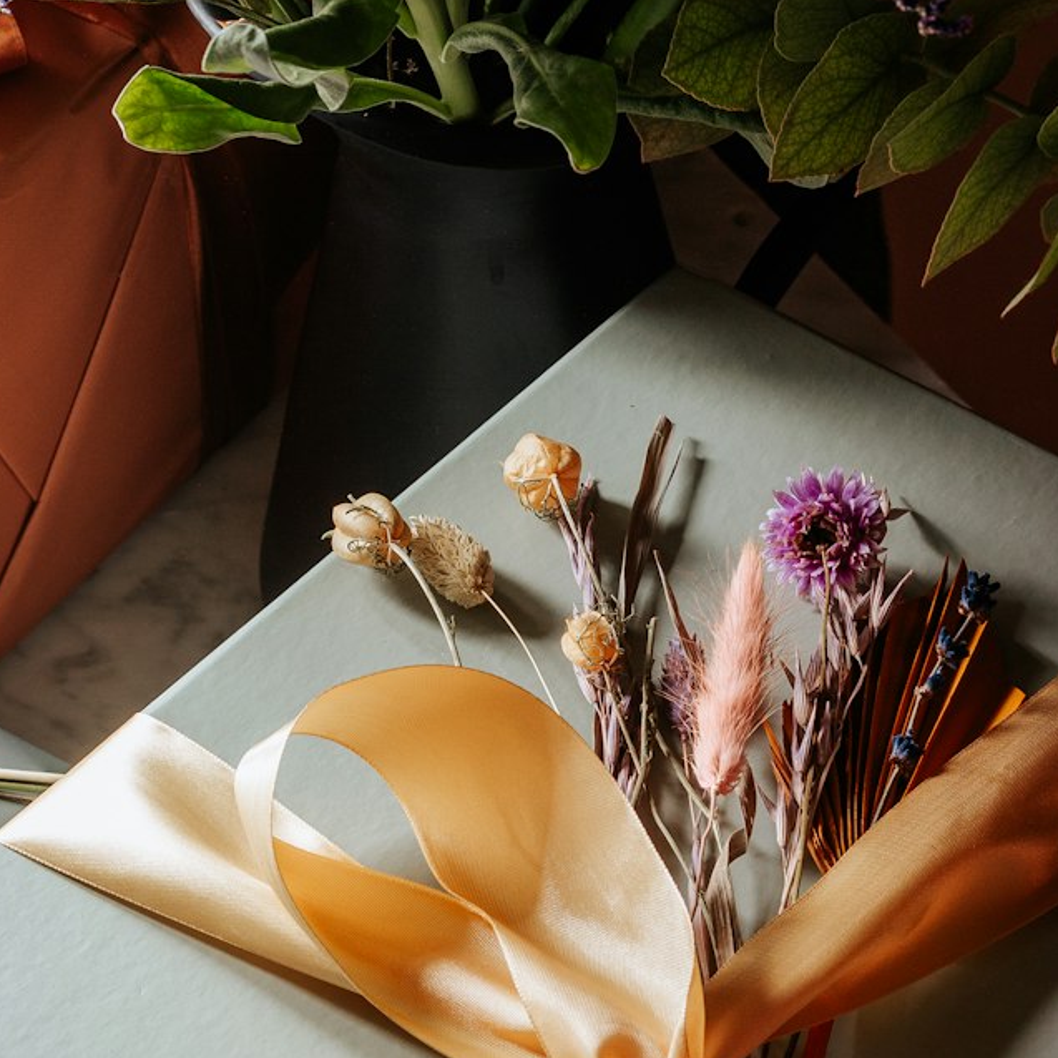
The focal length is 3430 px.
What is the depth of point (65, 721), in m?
1.235
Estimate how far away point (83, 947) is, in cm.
88.9
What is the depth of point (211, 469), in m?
1.327
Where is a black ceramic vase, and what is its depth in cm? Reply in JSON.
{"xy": [442, 301], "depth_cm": 109.9}
